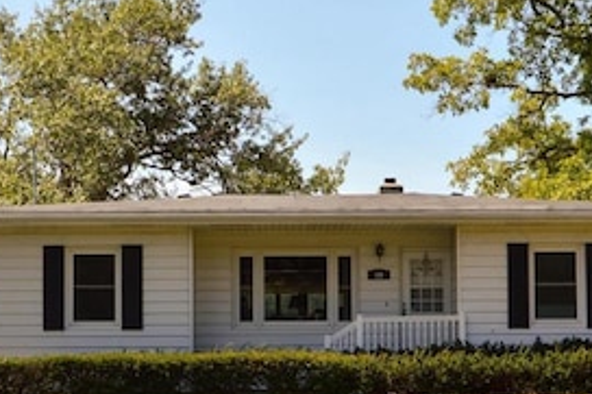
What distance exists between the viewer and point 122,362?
16.9 metres

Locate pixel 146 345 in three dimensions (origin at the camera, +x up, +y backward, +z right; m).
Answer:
(-2.74, -19.02, -2.77)

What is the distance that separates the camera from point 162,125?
41776 mm

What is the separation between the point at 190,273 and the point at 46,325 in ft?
9.29

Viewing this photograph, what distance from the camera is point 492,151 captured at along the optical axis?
34.9m

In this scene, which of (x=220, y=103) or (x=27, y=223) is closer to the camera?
(x=27, y=223)

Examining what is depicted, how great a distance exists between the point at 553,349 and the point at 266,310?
5.50 m

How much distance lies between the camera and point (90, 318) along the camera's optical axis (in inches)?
755

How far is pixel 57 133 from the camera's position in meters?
35.4

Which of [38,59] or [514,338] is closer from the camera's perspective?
[514,338]

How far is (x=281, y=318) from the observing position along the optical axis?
2029 cm

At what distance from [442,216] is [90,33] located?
25318mm

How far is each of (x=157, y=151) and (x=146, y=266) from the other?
23185 mm

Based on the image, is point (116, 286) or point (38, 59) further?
point (38, 59)

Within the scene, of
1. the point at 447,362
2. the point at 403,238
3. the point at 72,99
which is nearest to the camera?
the point at 447,362

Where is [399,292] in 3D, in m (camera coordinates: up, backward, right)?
(-1.89, -20.43, 2.02)

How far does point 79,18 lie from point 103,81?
3.30 meters

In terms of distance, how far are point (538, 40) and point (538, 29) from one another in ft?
1.37

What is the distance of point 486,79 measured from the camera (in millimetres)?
34341

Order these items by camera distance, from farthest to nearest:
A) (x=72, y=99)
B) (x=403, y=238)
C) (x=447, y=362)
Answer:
(x=72, y=99) → (x=403, y=238) → (x=447, y=362)

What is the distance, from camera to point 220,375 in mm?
16943

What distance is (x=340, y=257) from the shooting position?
20.4 meters

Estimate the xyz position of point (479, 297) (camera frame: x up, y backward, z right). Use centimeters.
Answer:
(-189, -1957, 344)
